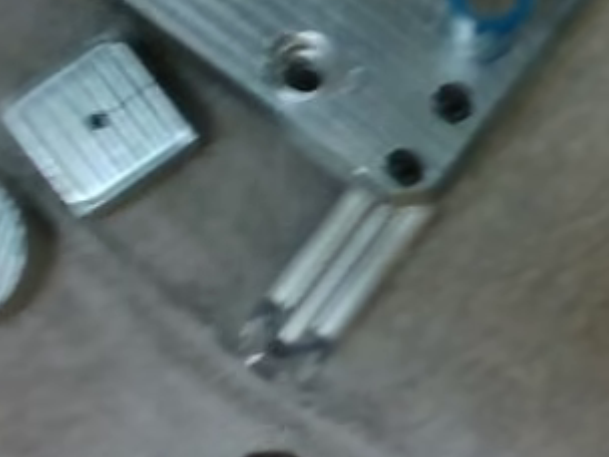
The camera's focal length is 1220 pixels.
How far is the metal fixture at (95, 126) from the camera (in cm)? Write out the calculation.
Real size ≈ 4.0 cm
Edge pixels: (38, 168), (156, 84)
Apparent size = √((156 - 38)² + (168 - 84)²) = 145 px
Distance = focal length · real size / apparent size = 1220 · 4.0 / 145 = 33.7 cm
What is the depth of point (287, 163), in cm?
37.6
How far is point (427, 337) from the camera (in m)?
0.374
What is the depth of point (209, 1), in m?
0.320
